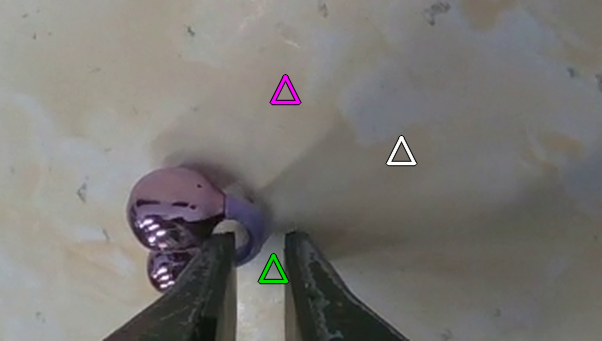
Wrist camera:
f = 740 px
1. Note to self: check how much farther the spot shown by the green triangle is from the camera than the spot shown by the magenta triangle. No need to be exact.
0.02 m.
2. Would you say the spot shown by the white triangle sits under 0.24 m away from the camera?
Yes.
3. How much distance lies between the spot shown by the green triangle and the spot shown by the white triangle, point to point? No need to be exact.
0.04 m.
